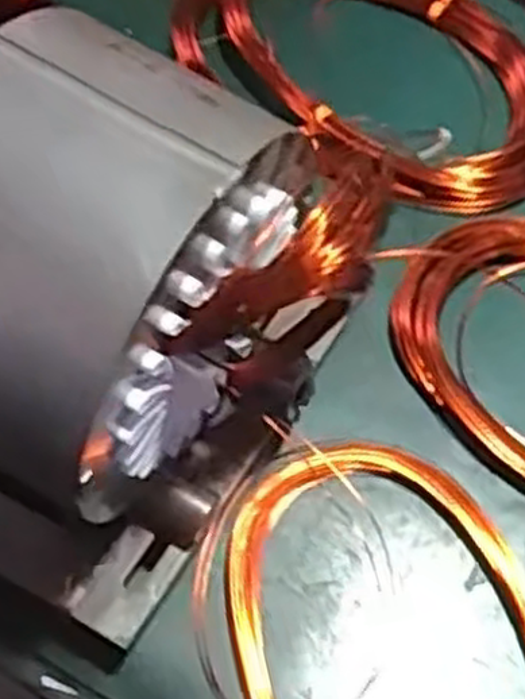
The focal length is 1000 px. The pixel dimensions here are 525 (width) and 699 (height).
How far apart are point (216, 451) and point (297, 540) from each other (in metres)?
0.058

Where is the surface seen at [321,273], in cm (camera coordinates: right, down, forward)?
(1.9, -2.4, 32.6)

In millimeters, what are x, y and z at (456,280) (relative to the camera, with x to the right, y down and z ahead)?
(101, -35, 523)

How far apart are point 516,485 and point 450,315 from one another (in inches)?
3.92

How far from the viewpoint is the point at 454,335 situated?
0.524 m

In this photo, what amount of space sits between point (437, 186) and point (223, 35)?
0.448ft

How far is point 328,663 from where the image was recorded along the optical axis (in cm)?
44.1

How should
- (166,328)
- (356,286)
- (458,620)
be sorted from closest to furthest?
(166,328)
(356,286)
(458,620)

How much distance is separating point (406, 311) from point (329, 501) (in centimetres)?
11.7

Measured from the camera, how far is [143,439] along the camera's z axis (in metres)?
0.341

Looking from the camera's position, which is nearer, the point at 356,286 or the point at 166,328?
the point at 166,328

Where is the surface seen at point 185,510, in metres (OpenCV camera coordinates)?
(-0.032, 0.067, 0.415)

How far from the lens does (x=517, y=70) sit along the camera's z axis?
1.787 ft

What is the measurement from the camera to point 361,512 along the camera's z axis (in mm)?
466

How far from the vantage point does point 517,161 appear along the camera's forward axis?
1.823 feet

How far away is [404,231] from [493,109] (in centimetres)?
8.4

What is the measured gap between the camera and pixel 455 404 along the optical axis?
48.9cm

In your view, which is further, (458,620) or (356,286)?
(458,620)

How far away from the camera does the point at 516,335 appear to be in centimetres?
50.9

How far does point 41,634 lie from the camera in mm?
430

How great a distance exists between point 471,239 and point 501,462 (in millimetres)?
121

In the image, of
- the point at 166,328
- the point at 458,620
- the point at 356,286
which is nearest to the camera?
the point at 166,328
